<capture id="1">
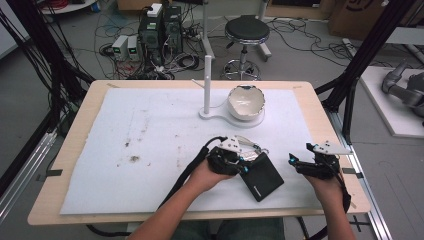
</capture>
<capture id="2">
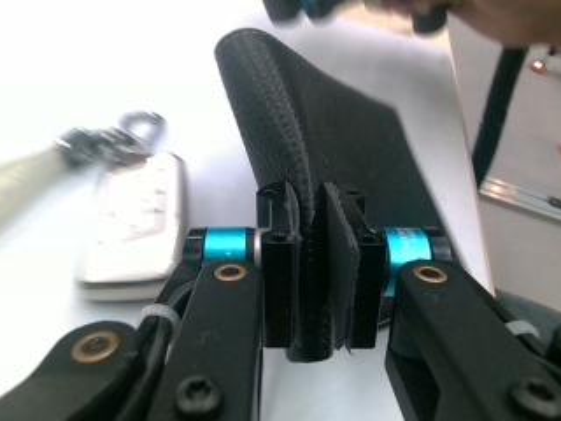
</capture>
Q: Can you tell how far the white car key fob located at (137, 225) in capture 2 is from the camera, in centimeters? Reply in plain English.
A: 14.6 cm or so.
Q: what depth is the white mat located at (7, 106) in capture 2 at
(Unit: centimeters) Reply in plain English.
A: Depth: 19.4 cm.
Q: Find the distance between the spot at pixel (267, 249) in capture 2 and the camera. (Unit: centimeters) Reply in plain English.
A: About 8.2 cm.
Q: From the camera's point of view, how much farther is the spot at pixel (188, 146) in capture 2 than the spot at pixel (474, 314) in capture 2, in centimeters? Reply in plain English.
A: That's about 13.7 cm.
